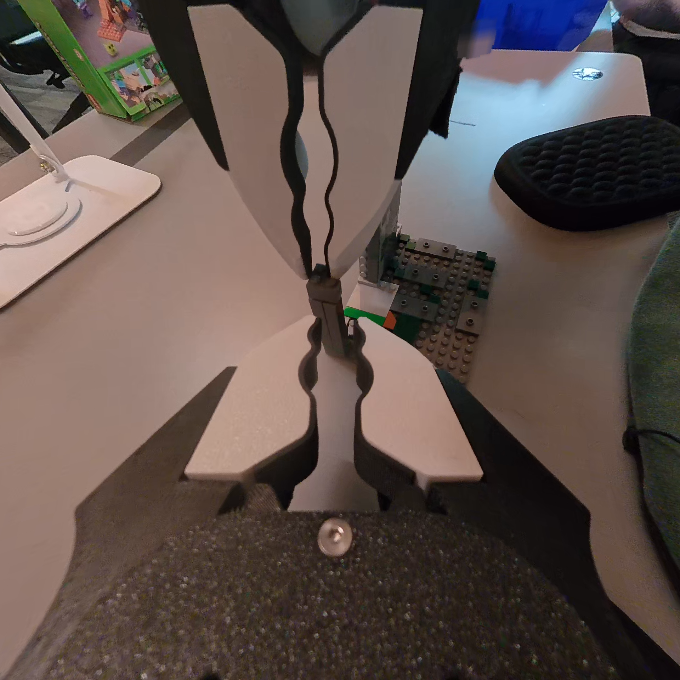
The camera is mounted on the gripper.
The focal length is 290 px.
Query: Of point (27, 578) and point (270, 10), which is a longer way from the camera?
Result: Point (27, 578).
Query: Does the gap between the lens and point (154, 479) exceed 3 cm? (yes/no)
Result: yes
Query: Tell me the distance between the camera and point (641, 292). (in cm)
Result: That's 17.7 cm.
Query: What's the depth to point (379, 118), in cm?
Result: Depth: 9.1 cm.
Query: Taking depth into account, what's the distance between point (641, 292) and point (669, 400), in cm?
Result: Estimated: 7.4 cm.
Query: Which is nearest the camera out of point (669, 400) and point (404, 37)?
Result: It's point (404, 37).
Query: how far is it point (404, 37) to point (270, 10)
(in cm)
Result: Just about 4.2 cm.
